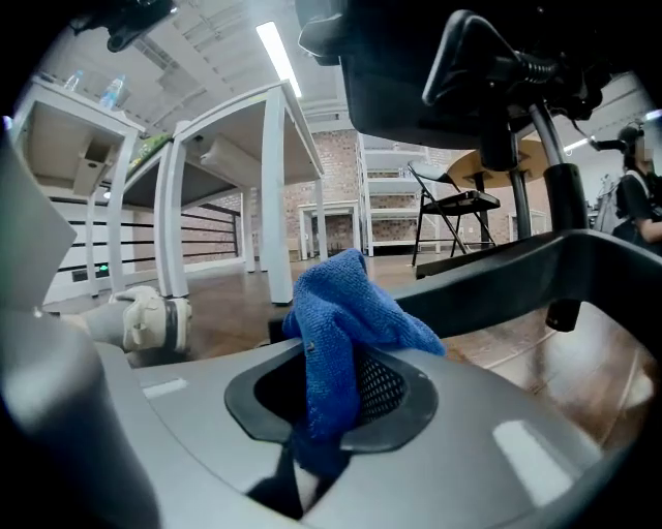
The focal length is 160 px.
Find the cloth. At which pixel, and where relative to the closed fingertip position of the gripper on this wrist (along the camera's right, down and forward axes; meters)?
(345, 316), offset (0.014, -0.022, -0.023)

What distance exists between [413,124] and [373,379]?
1.310ft

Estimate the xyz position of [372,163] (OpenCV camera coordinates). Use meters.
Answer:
(0.615, -1.498, 2.150)

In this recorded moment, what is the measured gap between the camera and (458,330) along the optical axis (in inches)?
3.61

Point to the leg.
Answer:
(517, 271)

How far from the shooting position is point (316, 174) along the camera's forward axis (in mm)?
1029

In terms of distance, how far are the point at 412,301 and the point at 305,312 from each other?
0.08 m

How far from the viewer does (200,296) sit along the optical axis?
1.776 ft

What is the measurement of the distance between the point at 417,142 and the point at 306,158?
0.70m

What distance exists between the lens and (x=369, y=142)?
2132 mm

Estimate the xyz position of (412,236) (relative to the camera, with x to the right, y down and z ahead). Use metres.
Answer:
(1.353, -0.415, 2.484)

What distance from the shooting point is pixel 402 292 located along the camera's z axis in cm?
12.4

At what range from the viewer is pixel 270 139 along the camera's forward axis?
377 millimetres

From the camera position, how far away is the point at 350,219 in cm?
255.9

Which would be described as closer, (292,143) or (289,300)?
(289,300)

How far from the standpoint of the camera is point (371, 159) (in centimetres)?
202.0

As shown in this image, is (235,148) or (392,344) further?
(235,148)

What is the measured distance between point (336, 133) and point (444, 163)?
7.109 feet

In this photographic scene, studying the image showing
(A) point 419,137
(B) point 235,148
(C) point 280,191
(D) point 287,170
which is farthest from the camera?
(D) point 287,170
